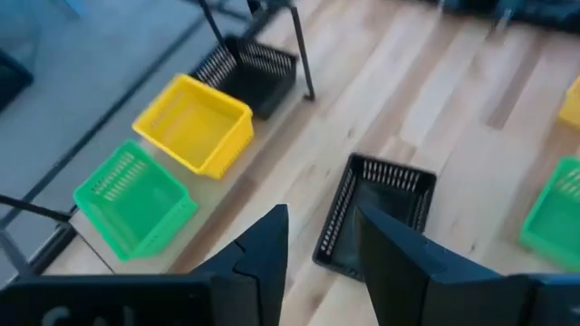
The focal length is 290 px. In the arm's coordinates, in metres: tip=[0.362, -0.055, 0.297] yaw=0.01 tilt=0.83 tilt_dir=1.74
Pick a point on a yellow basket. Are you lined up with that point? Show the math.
Yellow basket: pixel (194, 121)
Spot straight below the gripper: (343, 286)
Error right in the image ≈ -0.221 m
Error up in the image ≈ 0.250 m
Image right, in the arm's axes = (cos(yaw), sin(yaw)) = (cos(0.01), sin(0.01)) = (1.000, 0.010)
Image up, in the arm's axes = (-sin(yaw), cos(yaw)) = (-0.010, 1.000)
Move = error right * image right + error up * image up = -0.221 * (1.000, 0.010) + 0.250 * (-0.010, 1.000) = (-0.224, 0.248) m
Target = tip + move = (0.362, -0.055) + (-0.224, 0.248) = (0.138, 0.193) m
Length of the move = sqrt((-0.224)^2 + 0.248^2) = 0.334 m
Lined up (within 0.02 m)? 0.334 >= 0.02, so no
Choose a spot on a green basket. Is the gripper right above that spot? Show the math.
Green basket: pixel (138, 206)
Spot straight below the gripper: (343, 286)
Error right in the image ≈ -0.300 m
Error up in the image ≈ 0.114 m
Image right, in the arm's axes = (cos(yaw), sin(yaw)) = (cos(0.01), sin(0.01)) = (1.000, 0.010)
Image up, in the arm's axes = (-sin(yaw), cos(yaw)) = (-0.010, 1.000)
Move = error right * image right + error up * image up = -0.300 * (1.000, 0.010) + 0.114 * (-0.010, 1.000) = (-0.301, 0.111) m
Target = tip + move = (0.362, -0.055) + (-0.301, 0.111) = (0.061, 0.056) m
Length of the move = sqrt((-0.301)^2 + 0.111^2) = 0.321 m
Lined up (within 0.02 m)? 0.321 >= 0.02, so no
